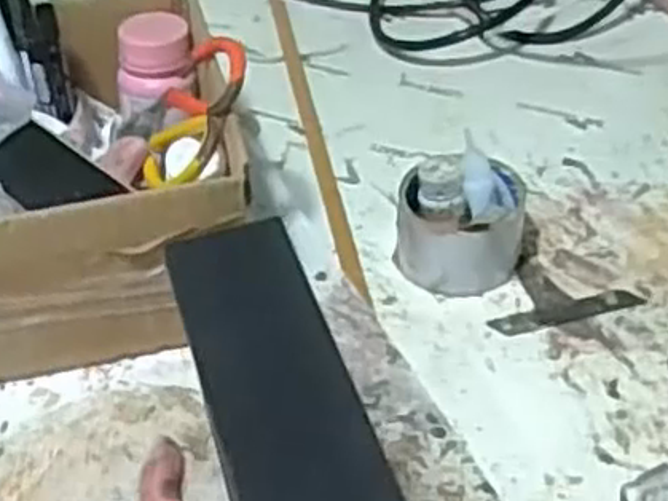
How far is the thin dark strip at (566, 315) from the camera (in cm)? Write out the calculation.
Endpoints: (492, 329), (637, 296)
Actual span: about 9.6 cm
Span in pixels = sqrt((637 - 492)^2 + (329 - 296)^2) = 149 px
Focal length: about 1060 px
Depth = focal length * actual span / span in pixels = 1060 * 9.6 / 149 = 68.3 cm
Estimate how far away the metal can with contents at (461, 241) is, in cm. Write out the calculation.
Endpoints: (493, 161), (493, 290)
Actual span: about 8.6 cm
Span in pixels = 290 - 161 = 129 px
Depth = focal length * actual span / span in pixels = 1060 * 8.6 / 129 = 70.7 cm
